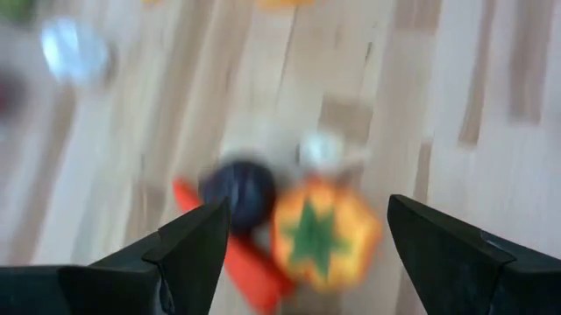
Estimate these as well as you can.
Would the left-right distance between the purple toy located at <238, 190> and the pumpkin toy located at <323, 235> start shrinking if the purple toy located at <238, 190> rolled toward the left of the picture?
no

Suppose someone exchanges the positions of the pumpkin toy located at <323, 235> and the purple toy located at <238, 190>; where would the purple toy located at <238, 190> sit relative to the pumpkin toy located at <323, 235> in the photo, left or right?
right

